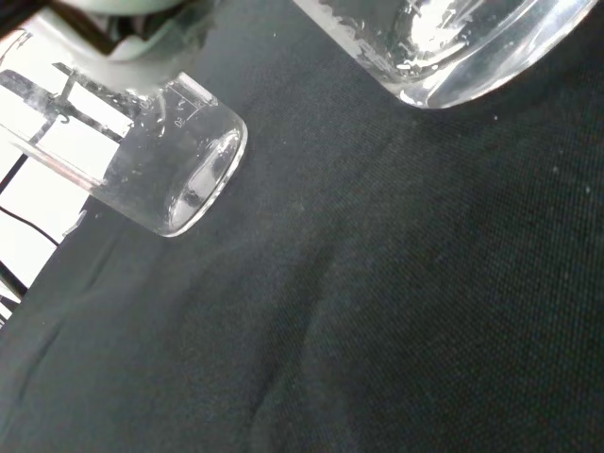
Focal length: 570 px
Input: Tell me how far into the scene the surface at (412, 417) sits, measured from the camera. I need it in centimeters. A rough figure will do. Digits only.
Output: 9
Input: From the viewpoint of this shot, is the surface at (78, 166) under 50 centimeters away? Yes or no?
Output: Yes
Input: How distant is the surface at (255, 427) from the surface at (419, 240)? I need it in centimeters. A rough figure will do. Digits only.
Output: 5
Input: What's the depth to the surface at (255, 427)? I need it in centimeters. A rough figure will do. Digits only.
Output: 12
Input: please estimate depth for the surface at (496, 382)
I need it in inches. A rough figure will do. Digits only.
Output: 3
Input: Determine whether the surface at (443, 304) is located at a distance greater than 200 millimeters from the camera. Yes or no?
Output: No
